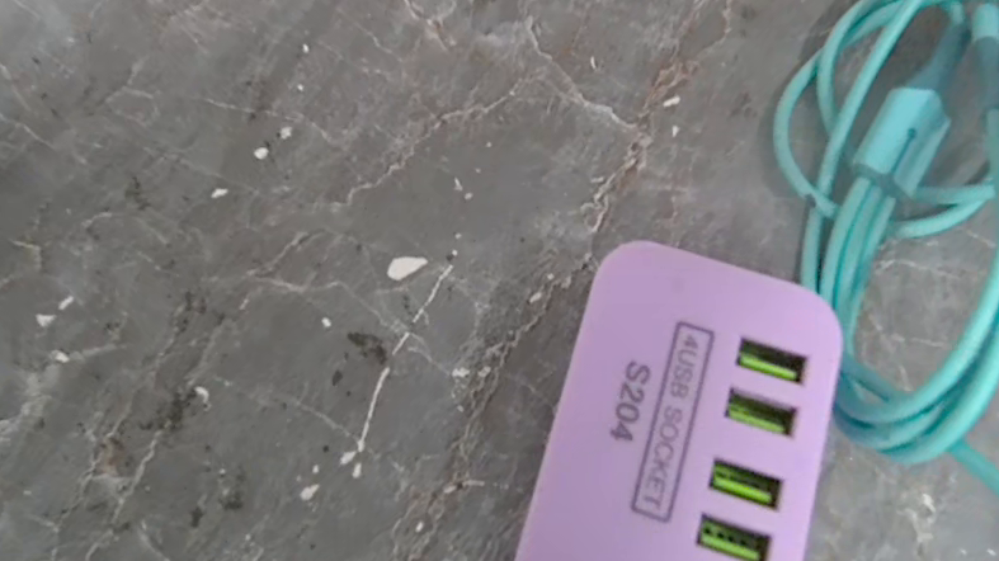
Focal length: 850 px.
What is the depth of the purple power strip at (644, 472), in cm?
15.2
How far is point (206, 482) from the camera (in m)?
0.188
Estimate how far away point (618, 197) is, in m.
0.205
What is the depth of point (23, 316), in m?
0.201
